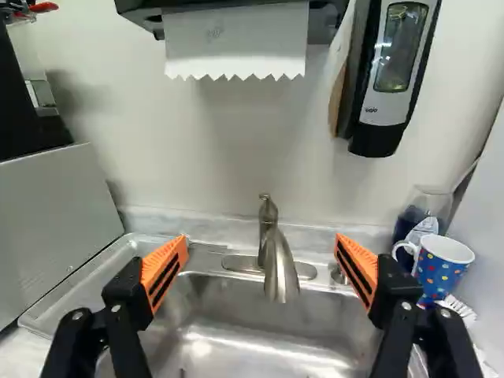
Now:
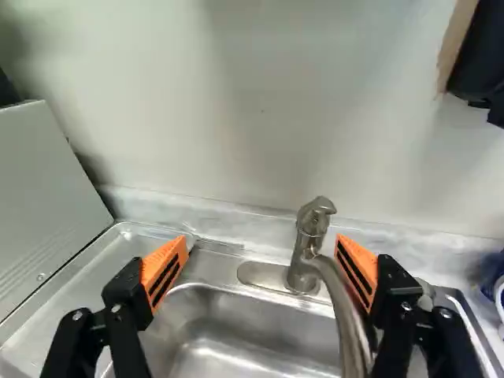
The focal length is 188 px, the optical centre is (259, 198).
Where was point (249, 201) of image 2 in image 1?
[230, 210]
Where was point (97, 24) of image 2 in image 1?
[133, 99]
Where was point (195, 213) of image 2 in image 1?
[190, 222]
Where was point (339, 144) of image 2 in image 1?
[285, 168]
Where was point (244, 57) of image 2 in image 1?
[224, 120]
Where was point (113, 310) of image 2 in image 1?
on the gripper
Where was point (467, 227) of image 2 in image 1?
[377, 219]
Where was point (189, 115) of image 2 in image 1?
[189, 152]
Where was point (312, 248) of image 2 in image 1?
[268, 232]
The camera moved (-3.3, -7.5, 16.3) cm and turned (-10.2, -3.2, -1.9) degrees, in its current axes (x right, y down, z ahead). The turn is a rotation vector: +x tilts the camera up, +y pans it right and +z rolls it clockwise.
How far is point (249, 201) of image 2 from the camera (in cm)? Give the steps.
In image 1: (230, 210)
Lens distortion: small
Without the rotation = (230, 210) rotated by (10.2, 3.2, 1.9) degrees = (241, 176)
Disparity in y = 176 - 201 = -25 px
Pixels from centre = 176 - 198 = -22 px
Depth = (focal length * move down - pixels from centre * move ahead) / disparity = (188 * (-7.5) - (-22) * 16.3) / (-25) = (-1410 - (-358.6)) / (-25) = -1051.4 / (-25) = 42.1 cm
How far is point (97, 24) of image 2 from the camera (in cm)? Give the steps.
In image 1: (133, 99)
Lens distortion: too large to triangulate
Depth by eye ~ 28.5 cm
